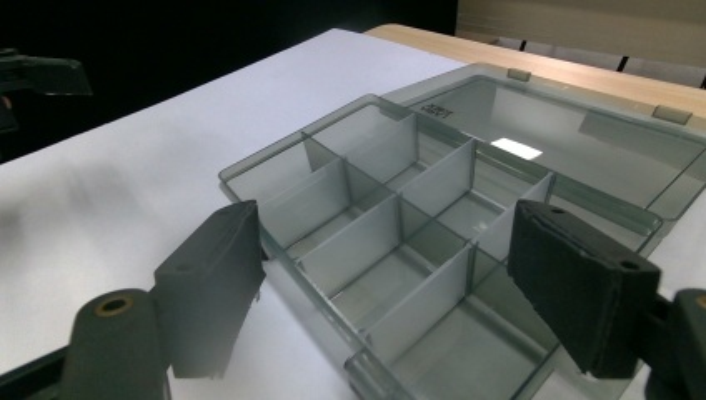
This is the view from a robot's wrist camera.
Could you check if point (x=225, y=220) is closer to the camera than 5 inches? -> Yep.
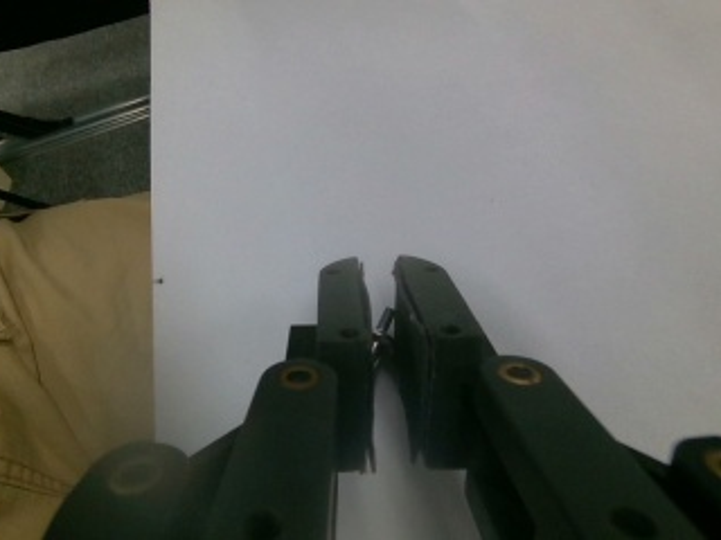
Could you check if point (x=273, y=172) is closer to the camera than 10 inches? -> Yep.
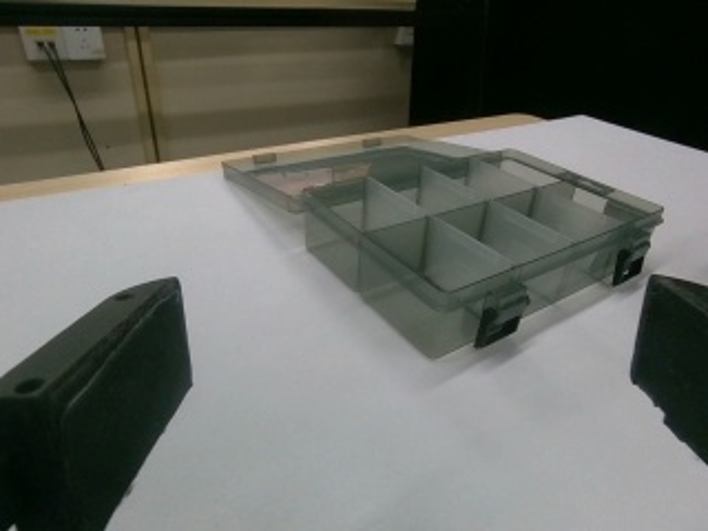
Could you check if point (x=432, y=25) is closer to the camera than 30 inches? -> Nope.
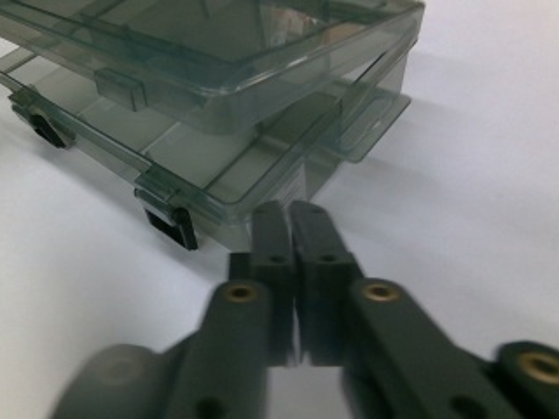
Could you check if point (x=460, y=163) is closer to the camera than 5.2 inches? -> Nope.
